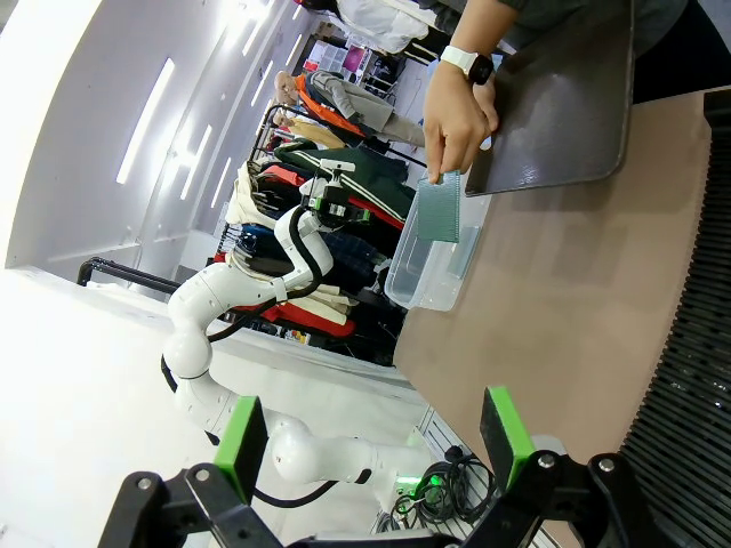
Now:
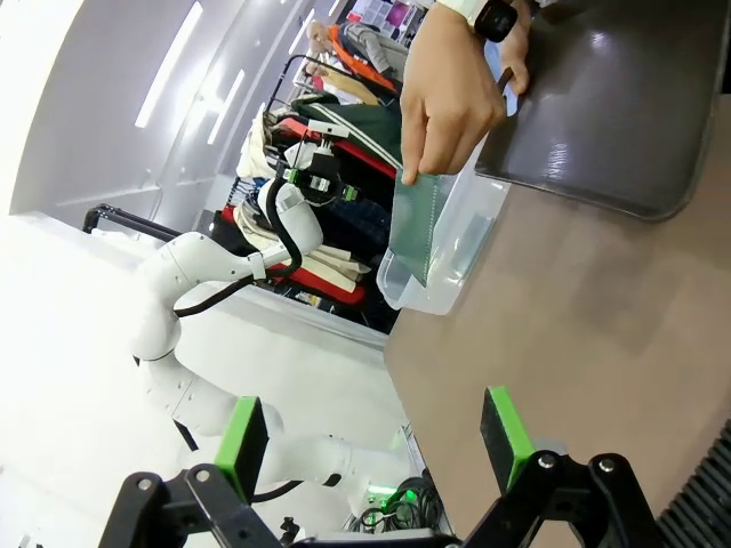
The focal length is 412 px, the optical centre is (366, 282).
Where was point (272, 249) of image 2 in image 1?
[290, 274]
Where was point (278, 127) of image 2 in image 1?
[263, 174]
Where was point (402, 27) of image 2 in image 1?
[359, 72]
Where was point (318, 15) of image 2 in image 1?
[276, 66]
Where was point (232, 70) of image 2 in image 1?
[201, 124]
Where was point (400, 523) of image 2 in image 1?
[431, 506]
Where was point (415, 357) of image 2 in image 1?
[426, 353]
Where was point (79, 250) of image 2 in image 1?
[76, 301]
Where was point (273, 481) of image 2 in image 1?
[311, 481]
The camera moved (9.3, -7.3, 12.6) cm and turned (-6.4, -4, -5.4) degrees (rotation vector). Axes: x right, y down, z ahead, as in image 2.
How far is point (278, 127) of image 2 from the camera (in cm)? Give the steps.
In image 1: (263, 174)
Lens distortion: too large to triangulate
Depth ~ 177.6 cm
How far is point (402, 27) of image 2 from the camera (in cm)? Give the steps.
In image 1: (359, 72)
Lens distortion: too large to triangulate
Depth ~ 654.2 cm
